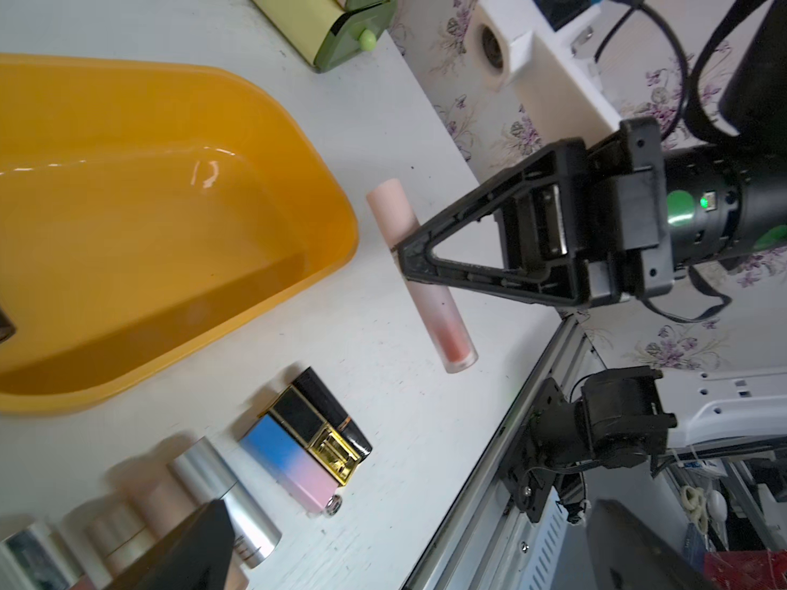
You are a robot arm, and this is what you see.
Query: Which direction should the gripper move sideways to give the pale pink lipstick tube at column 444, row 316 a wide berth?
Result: left
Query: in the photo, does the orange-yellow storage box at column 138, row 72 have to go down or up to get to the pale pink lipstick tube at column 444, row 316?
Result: down
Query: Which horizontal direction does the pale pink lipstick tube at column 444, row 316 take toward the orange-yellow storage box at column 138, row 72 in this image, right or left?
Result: left
